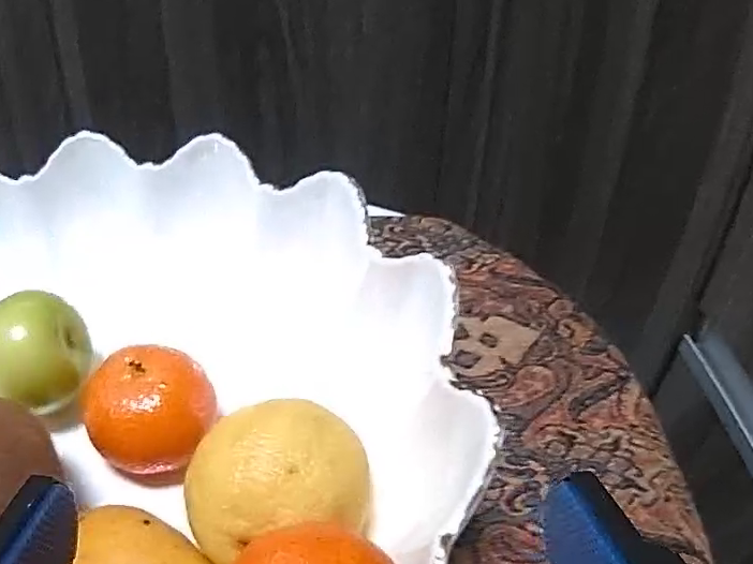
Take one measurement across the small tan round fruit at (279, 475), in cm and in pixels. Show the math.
True size ≈ 5.2 cm
Edge pixels: (185, 501), (365, 452)
Apparent size = √((365 - 185)² + (501 - 452)²) = 187 px
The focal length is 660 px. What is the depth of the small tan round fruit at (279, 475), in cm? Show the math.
Distance = focal length × true size / apparent size = 660 × 5.2 / 187 = 18.4 cm
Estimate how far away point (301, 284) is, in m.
0.256
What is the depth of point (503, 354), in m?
0.275
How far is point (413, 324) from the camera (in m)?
0.213
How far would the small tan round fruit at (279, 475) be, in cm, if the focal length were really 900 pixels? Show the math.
Distance = focal length × true size / apparent size = 900 × 5.2 / 187 = 25.0 cm
